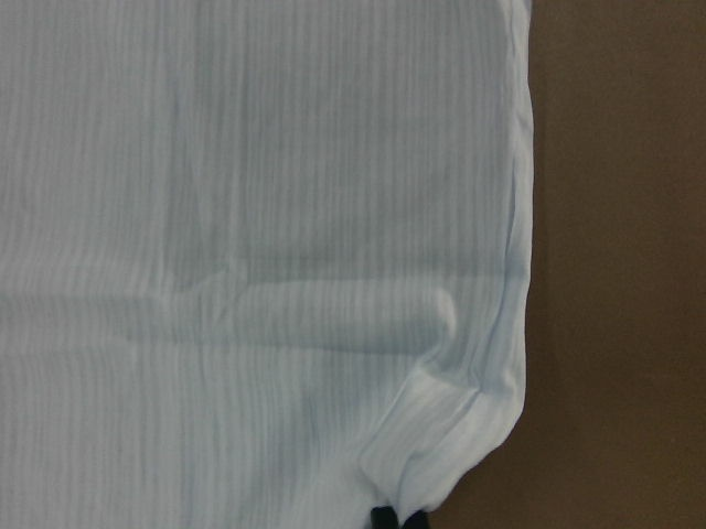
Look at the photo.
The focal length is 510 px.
Guess how far point column 632, row 219 is from the lens. Approx. 20.5 cm
How far is point column 15, row 229 from point column 199, row 348? Approx. 10.2 cm
For the log: distance between point column 656, row 461 and point column 632, row 219? Approx. 9.5 cm
distance camera point column 15, row 229 Approx. 23.0 cm
How far from the camera would you say point column 169, row 219 is? Approx. 22.3 cm
What is the depth value of point column 91, row 338? Approx. 22.3 cm
